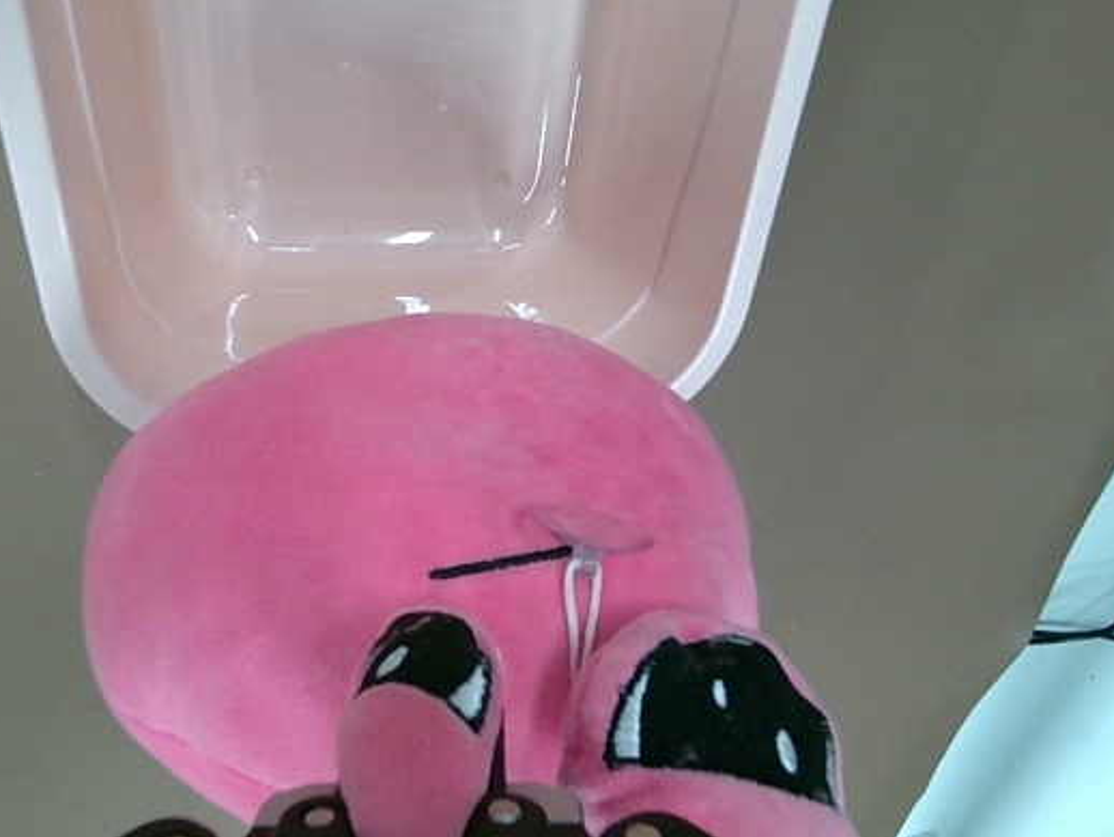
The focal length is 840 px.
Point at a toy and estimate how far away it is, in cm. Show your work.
Location: (411, 532)
Edge pixels: (95, 669), (756, 598)
Size in the image = sqrt((756 - 95)^2 + (669 - 598)^2) = 665 px
Physical size ≈ 16.0 cm
Distance = focal length * physical size / size in the image = 840 * 16.0 / 665 = 20.2 cm
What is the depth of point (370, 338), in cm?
22.9
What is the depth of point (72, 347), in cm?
25.1
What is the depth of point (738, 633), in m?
0.174
